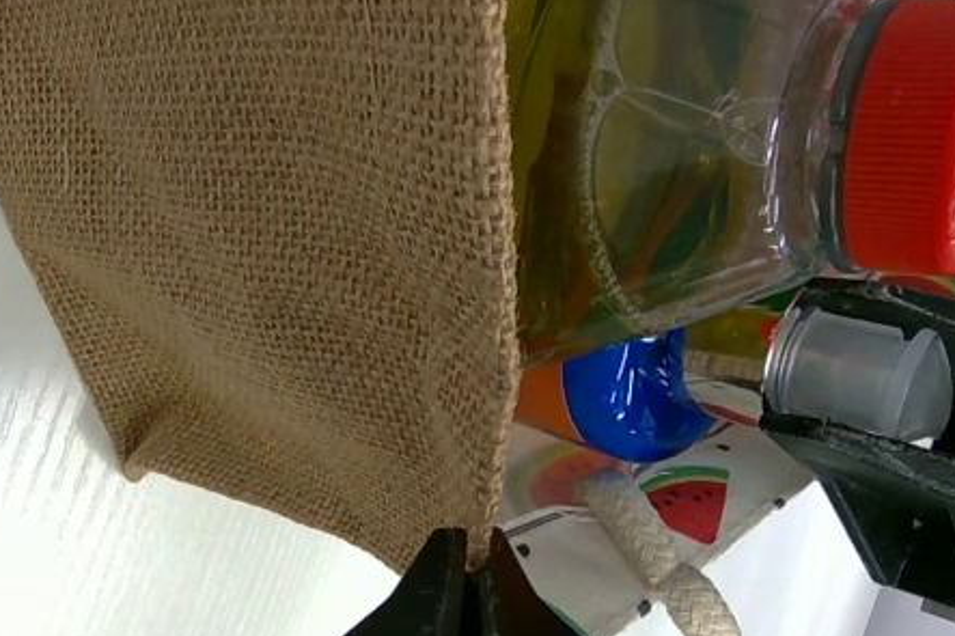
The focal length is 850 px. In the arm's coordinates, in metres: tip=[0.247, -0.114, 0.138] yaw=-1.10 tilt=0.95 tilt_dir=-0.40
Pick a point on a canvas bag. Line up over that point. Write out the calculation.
Canvas bag: pixel (257, 246)
Going straight down, the gripper lands at: (335, 495)
Gap right in the picture ≈ -0.022 m
Gap up in the picture ≈ 0.053 m
Picture right, in the arm's axes = (cos(yaw), sin(yaw)) = (cos(-1.10), sin(-1.10)) = (0.454, -0.891)
Picture up, in the arm's axes = (-sin(yaw), cos(yaw)) = (0.891, 0.454)
Move = gap right · picture right + gap up · picture up = -0.022 · (0.454, -0.891) + 0.053 · (0.891, 0.454) = (0.037, 0.044) m
Target = tip + move = (0.247, -0.114) + (0.037, 0.044) = (0.284, -0.070) m
Length of the move = √(0.037² + 0.044²) = 0.057 m
Lined up before moving (within 0.02 m)? 0.057 ≥ 0.02, so no
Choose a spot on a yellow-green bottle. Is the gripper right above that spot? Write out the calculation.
Yellow-green bottle: pixel (688, 139)
Going straight down, the gripper lands at: (335, 495)
Gap right in the picture ≈ -0.013 m (measured in the arm's xy plane; from this camera angle, the point appears right of the landing spot)
Gap up in the picture ≈ 0.066 m
Picture right, in the arm's axes = (cos(yaw), sin(yaw)) = (cos(-1.10), sin(-1.10)) = (0.454, -0.891)
Picture up, in the arm's axes = (-sin(yaw), cos(yaw)) = (0.891, 0.454)
Move = gap right · picture right + gap up · picture up = -0.013 · (0.454, -0.891) + 0.066 · (0.891, 0.454) = (0.053, 0.042) m
Target = tip + move = (0.247, -0.114) + (0.053, 0.042) = (0.300, -0.072) m
Length of the move = √(0.053² + 0.042²) = 0.068 m
Lined up (within 0.02 m)? 0.068 ≥ 0.02, so no
